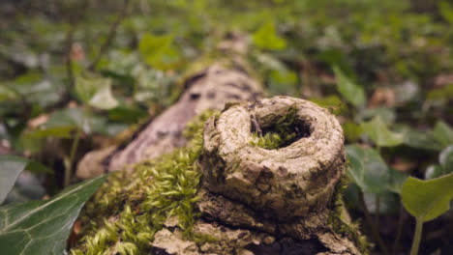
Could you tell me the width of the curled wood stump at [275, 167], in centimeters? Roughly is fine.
7 centimeters.
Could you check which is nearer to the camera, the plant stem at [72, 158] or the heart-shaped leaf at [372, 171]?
The heart-shaped leaf.
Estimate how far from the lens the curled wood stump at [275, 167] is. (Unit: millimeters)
141 millimeters.
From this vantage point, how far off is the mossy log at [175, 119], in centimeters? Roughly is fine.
27 centimeters.
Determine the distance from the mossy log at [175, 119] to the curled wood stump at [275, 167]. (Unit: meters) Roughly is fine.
0.15 meters.
